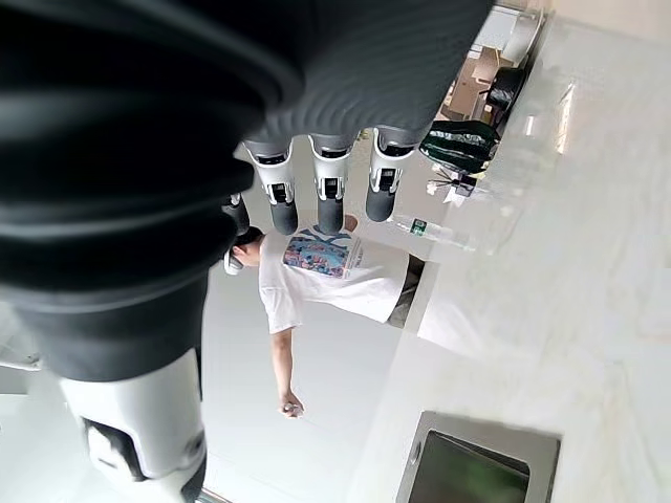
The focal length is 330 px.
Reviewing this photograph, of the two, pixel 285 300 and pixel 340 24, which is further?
pixel 285 300

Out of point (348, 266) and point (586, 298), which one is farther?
point (348, 266)

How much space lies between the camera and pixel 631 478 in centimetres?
15.5

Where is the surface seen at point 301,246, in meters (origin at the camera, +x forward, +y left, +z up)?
(1.217, 0.055, 0.090)

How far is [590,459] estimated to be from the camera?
186mm

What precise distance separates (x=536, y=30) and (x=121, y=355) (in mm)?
916

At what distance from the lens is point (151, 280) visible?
52 millimetres

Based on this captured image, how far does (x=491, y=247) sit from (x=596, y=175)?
0.954 feet

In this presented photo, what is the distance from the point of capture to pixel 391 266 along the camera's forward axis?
3.836 feet

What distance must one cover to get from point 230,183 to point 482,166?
0.838 m

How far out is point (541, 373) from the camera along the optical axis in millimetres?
260

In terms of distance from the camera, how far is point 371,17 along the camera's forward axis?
5.8cm

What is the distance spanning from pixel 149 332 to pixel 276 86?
0.161 feet

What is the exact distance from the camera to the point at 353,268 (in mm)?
1178

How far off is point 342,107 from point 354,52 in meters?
0.015

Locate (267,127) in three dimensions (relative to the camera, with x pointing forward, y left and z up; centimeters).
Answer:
(7.8, 1.1, 3.4)

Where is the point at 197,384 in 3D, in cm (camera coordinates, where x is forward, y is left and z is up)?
(7.2, 2.6, -2.4)

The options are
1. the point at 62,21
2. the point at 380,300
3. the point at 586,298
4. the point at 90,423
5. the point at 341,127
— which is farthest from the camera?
the point at 380,300

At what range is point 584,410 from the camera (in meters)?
0.204

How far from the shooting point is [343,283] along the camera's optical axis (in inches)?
46.58

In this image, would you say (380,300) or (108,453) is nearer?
(108,453)

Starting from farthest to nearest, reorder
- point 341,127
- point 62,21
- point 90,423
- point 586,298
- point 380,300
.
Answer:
point 380,300, point 586,298, point 341,127, point 90,423, point 62,21

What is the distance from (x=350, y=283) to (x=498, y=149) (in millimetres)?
612
